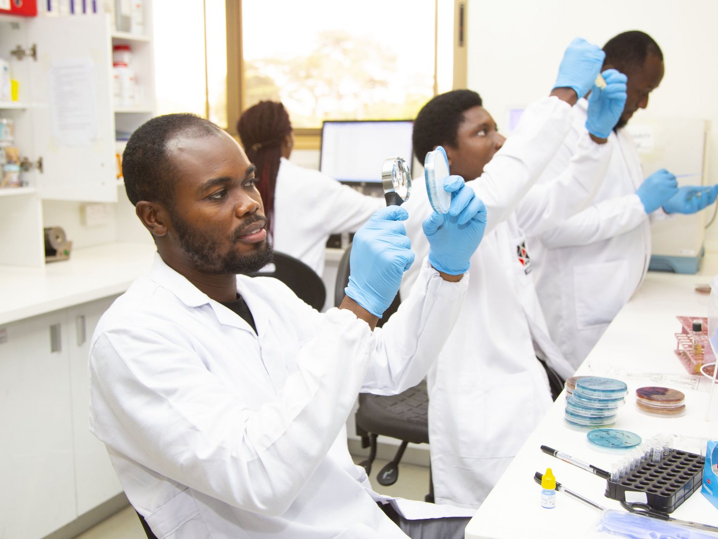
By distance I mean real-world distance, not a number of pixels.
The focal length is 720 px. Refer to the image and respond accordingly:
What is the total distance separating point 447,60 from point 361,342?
8.30ft

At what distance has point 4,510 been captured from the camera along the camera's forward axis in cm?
211

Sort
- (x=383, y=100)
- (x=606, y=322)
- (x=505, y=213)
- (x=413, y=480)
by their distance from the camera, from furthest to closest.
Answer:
(x=383, y=100) → (x=413, y=480) → (x=606, y=322) → (x=505, y=213)

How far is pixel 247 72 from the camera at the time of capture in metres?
3.77

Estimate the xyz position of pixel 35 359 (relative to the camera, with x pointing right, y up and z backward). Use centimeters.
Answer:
(-99, -28, -221)

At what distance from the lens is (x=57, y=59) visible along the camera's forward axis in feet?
8.58

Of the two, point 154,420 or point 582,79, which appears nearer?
point 154,420

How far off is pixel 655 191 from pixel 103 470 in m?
2.02

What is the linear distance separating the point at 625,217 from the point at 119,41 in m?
2.08

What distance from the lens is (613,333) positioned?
1.88 m

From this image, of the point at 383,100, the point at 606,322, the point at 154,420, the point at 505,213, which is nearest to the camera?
the point at 154,420

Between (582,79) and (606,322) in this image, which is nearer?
(582,79)

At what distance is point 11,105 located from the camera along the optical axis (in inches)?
101

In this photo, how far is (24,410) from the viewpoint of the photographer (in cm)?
217

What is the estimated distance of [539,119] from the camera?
1626 millimetres

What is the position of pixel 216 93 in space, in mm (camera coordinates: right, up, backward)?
(-760, 935, -3827)

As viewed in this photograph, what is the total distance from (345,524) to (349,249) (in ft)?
3.73

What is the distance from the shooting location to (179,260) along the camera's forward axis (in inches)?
46.2

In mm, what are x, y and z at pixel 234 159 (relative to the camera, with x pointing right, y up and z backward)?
(-197, 174, -1141)

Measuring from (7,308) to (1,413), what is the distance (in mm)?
324

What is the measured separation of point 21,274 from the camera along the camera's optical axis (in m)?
2.52

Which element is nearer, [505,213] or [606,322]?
[505,213]

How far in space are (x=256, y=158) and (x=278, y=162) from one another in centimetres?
11
